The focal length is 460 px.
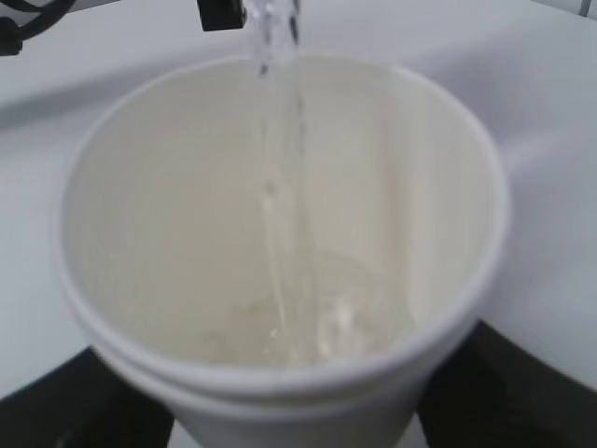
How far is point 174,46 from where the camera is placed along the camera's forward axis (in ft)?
1.44

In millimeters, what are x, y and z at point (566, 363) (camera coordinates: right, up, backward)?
(96, -56, -166)

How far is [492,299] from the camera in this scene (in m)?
0.19

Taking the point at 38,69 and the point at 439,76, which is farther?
the point at 38,69

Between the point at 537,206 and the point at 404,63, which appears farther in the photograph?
the point at 404,63

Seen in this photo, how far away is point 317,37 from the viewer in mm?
423

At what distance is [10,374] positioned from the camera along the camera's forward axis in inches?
7.46

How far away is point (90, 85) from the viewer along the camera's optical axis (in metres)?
0.40

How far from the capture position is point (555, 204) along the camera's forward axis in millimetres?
227

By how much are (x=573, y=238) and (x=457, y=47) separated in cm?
21.9

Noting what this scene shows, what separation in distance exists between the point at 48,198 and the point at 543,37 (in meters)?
0.38

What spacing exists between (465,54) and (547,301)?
23.8cm

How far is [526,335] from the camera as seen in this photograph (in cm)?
17.6

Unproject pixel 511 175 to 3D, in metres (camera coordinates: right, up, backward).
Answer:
(0.113, 0.017, -0.248)

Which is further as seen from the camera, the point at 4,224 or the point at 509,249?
the point at 4,224

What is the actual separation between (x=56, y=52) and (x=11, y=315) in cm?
33.8

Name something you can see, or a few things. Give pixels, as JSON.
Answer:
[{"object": "cup", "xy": [104, 281]}]

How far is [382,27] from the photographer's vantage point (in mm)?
421
